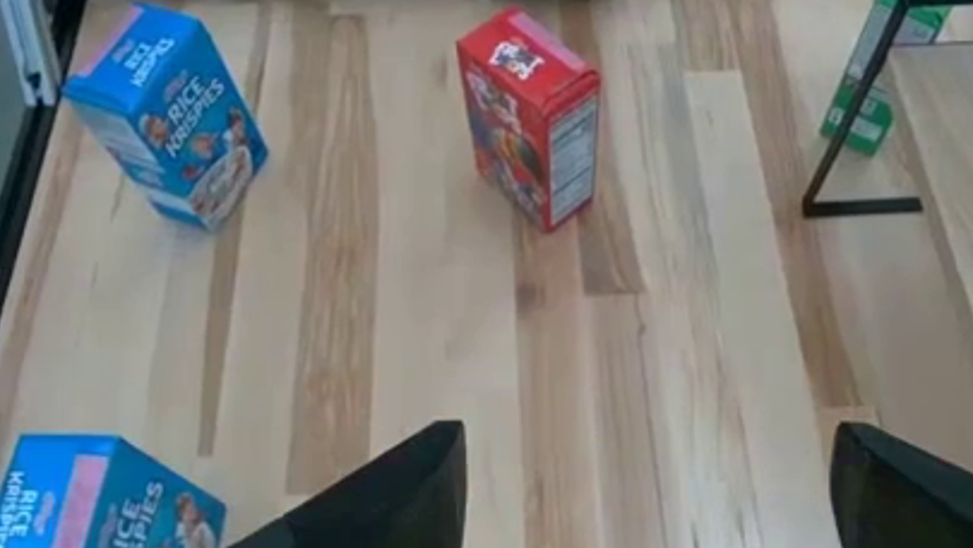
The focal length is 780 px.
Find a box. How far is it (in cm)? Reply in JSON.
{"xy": [152, 92], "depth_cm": 41.6}
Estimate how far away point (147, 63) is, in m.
0.416
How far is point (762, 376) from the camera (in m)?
0.479
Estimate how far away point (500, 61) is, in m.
0.424
